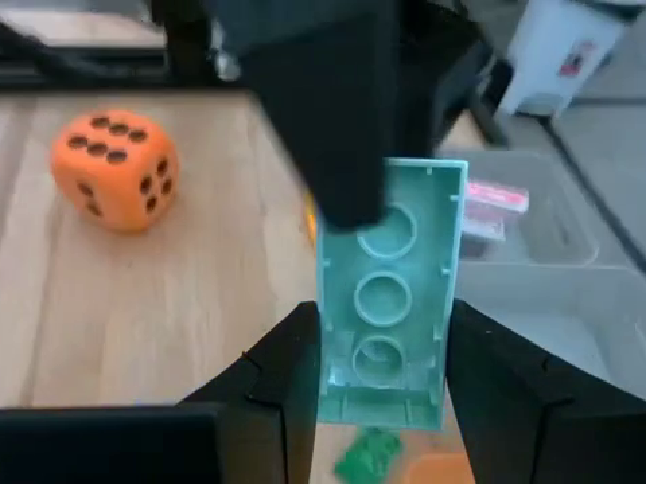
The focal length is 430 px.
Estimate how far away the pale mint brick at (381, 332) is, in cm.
10.0
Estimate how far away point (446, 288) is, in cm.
9.8
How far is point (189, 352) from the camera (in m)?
0.35
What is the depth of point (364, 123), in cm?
7.4
